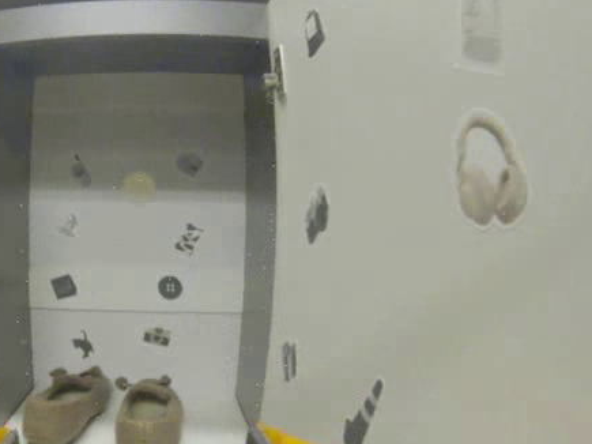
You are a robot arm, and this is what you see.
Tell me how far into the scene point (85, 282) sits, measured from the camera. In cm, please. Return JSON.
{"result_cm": 66.1}
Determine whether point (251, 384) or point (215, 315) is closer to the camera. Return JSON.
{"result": "point (251, 384)"}
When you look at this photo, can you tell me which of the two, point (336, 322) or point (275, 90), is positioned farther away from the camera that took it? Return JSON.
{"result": "point (275, 90)"}
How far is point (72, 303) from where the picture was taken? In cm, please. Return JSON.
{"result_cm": 65.1}
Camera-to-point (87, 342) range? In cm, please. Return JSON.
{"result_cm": 65.1}
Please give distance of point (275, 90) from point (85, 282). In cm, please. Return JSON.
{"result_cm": 46.1}
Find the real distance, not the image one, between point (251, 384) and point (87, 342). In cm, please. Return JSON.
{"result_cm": 28.7}
